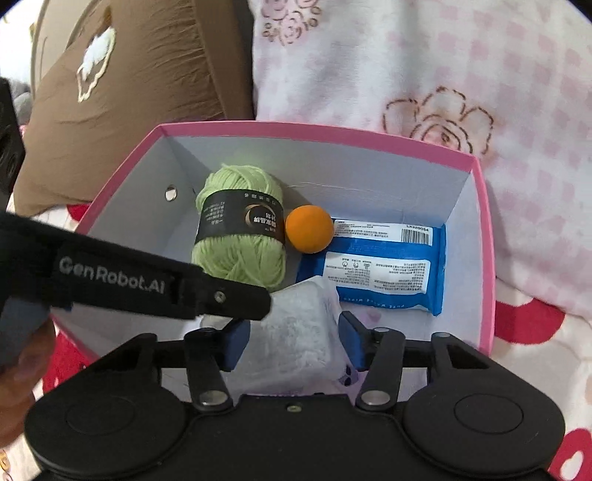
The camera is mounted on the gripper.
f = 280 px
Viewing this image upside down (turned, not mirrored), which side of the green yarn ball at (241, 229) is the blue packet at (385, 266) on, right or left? left
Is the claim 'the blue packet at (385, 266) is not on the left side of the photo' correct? yes
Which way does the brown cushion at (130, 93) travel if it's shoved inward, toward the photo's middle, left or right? right
